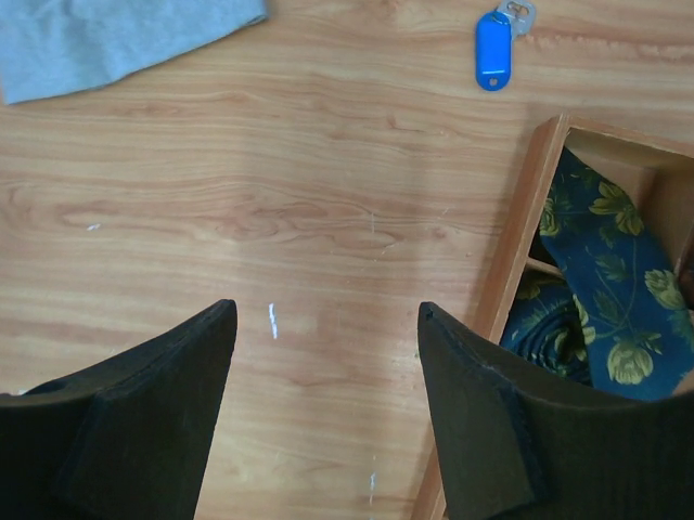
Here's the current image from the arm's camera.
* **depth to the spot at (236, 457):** 326 mm
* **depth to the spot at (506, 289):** 245 mm
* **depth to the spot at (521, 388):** 75 mm
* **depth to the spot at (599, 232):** 243 mm
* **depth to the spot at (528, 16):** 273 mm
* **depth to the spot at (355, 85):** 289 mm
